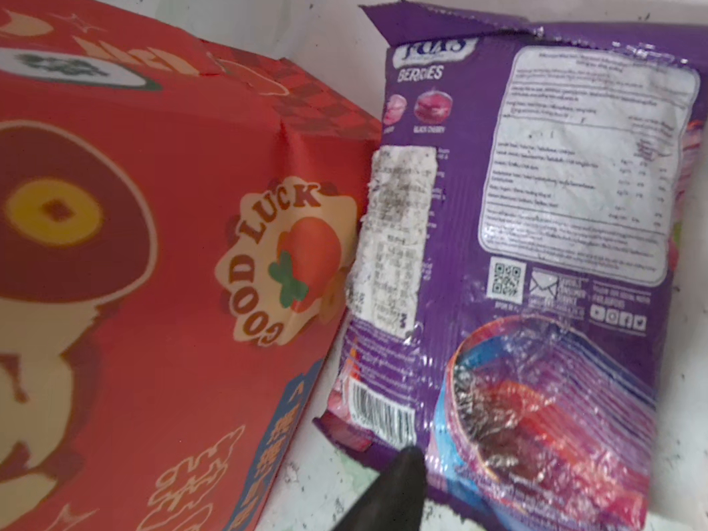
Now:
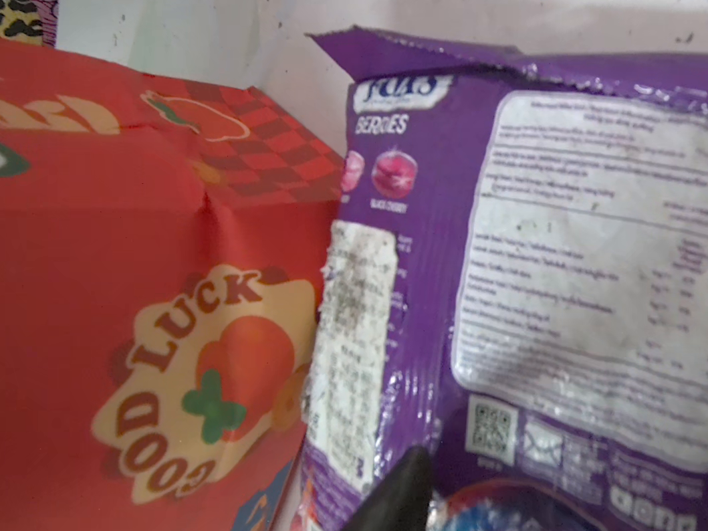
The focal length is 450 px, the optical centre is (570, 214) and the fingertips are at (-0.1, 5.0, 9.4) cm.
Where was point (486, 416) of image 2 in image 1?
[502, 271]
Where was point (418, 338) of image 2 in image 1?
[453, 218]
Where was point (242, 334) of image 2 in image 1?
[306, 229]
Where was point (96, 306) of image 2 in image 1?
[214, 187]
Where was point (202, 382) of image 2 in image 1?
[281, 258]
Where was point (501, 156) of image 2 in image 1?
[518, 90]
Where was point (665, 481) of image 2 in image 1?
[627, 294]
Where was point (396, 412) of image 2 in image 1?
[435, 273]
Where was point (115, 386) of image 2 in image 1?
[229, 246]
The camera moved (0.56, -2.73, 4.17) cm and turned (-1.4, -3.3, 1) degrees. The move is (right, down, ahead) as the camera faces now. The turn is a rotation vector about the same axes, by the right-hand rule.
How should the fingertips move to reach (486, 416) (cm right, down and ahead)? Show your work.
In image 1: (502, 271)
Lens distortion: small
Without the rotation = (502, 271) rotated by (1.4, 3.3, -1) degrees = (529, 260)
Shift in y = 260 − 416 = -156 px
Pixels from centre = 260 − 214 = 46 px
Depth = (focal length × move down − pixels from centre × move ahead) / shift = (450 × (-2.73) − 46 × 4.17) / (-156) = (-1228.5 − 191.82) / (-156) = -1420.32 / (-156) = 9.1 cm
Right of the camera ≈ -1.7 cm
Down from the camera ≈ 3.8 cm
From the fingertips = (right, down, depth) − fingertips = (-1.7, 3.8, 9.1) − (-0.1, 5.0, 9.4) = (-1.6, -1.2, -0.3) cm
Is that point where the fingertips would close? maybe
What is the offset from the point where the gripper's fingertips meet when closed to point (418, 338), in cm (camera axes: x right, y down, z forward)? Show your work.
In image 1: (453, 218)
Lens distortion: small
Without the rotation = (453, 218) rotated by (1.4, 3.3, -1) degrees = (480, 209)
Shift in y = 209 − 338 = -129 px
Pixels from centre = 209 − 214 = -5 px
Depth = (focal length × move down − pixels from centre × move ahead) / shift = (450 × (-2.73) − (-5) × 4.17) / (-129) = (-1228.5 − (-20.85)) / (-129) = -1207.65 / (-129) = 9.4 cm
Right of the camera ≈ -3.2 cm
Down from the camera ≈ 2.4 cm
From the fingertips = (right, down, depth) − fingertips = (-3.2, 2.4, 9.4) − (-0.1, 5.0, 9.4) = (-3.1, -2.6, 0.0) cm
Is that point where the fingertips would close? no
